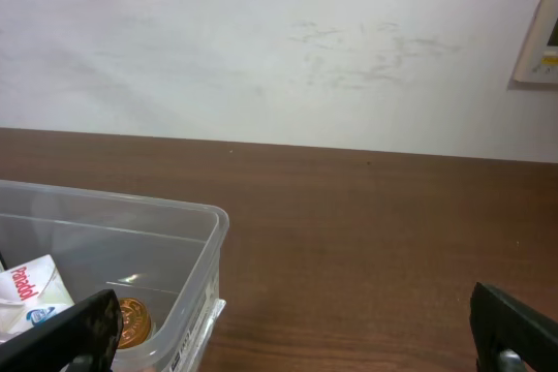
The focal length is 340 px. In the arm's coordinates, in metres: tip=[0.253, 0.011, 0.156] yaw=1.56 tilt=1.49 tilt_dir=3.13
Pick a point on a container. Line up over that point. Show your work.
Container: pixel (132, 244)
Where the gripper would land: below the image
Gap right in the image: about -0.124 m
Gap up in the image: about 0.157 m
Image right, in the arm's axes = (cos(yaw), sin(yaw)) = (cos(1.56), sin(1.56)) = (0.011, 1.000)
Image up, in the arm's axes = (-sin(yaw), cos(yaw)) = (-1.000, 0.011)
Move = gap right * image right + gap up * image up = -0.124 * (0.011, 1.000) + 0.157 * (-1.000, 0.011) = (-0.158, -0.122) m
New position = tip + move = (0.253, 0.011) + (-0.158, -0.122) = (0.095, -0.111) m
Distance to move = sqrt((-0.158)^2 + (-0.122)^2) = 0.200 m
Lined up before moving (within 0.02 m)? 0.200 >= 0.02, so no
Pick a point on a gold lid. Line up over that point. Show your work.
Gold lid: pixel (136, 310)
Where the gripper would land: below the image
Gap right in the image: about -0.097 m
Gap up in the image: about 0.095 m
Image right, in the arm's axes = (cos(yaw), sin(yaw)) = (cos(1.56), sin(1.56)) = (0.011, 1.000)
Image up, in the arm's axes = (-sin(yaw), cos(yaw)) = (-1.000, 0.011)
Move = gap right * image right + gap up * image up = -0.097 * (0.011, 1.000) + 0.095 * (-1.000, 0.011) = (-0.096, -0.096) m
New position = tip + move = (0.253, 0.011) + (-0.096, -0.096) = (0.157, -0.085) m
Distance to move = sqrt((-0.096)^2 + (-0.096)^2) = 0.136 m
Lined up before moving (within 0.02 m)? 0.136 >= 0.02, so no
